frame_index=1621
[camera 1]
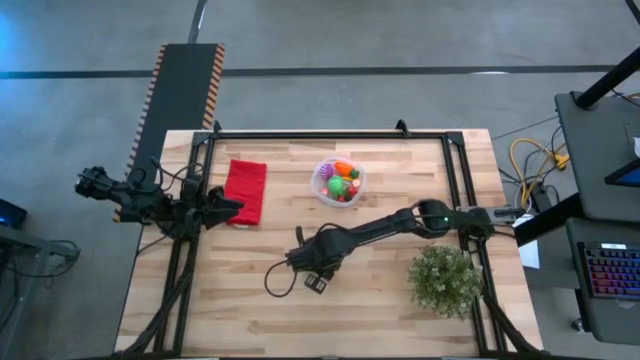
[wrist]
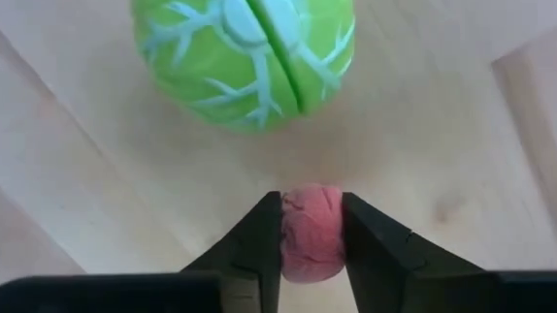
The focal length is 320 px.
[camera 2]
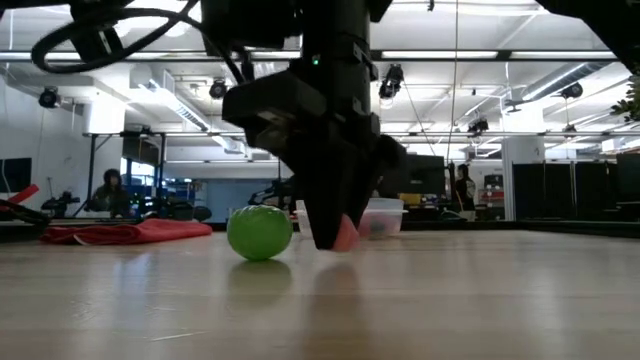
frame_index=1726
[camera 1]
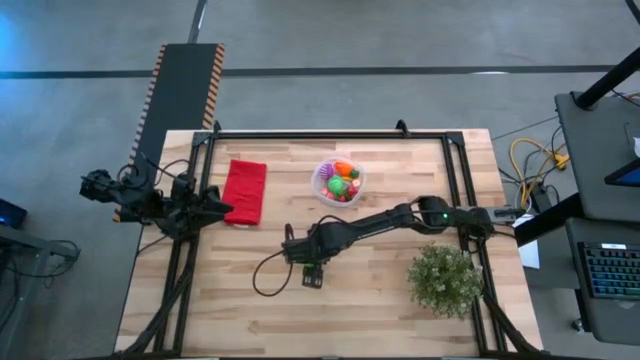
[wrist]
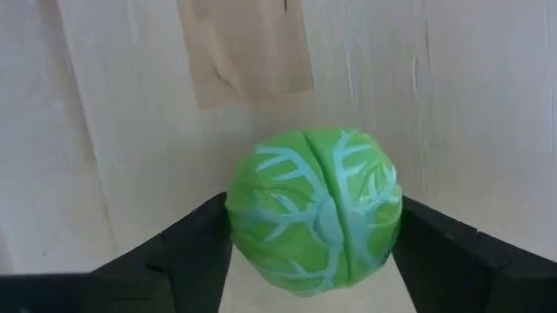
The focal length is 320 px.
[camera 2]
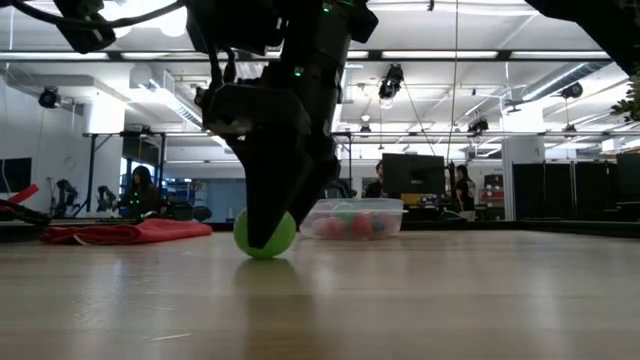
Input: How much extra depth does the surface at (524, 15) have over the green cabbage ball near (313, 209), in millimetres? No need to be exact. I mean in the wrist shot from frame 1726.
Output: 26 millimetres, approximately.
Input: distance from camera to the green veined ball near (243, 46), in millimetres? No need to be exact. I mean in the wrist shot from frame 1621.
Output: Its depth is about 60 millimetres.
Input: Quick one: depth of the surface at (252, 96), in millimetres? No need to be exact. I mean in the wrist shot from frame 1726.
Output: 115 millimetres or so.
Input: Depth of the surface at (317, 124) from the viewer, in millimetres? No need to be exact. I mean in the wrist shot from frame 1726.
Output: The depth is 114 millimetres.
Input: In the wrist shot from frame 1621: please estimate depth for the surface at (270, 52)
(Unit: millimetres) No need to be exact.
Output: I'd estimate 60 millimetres.
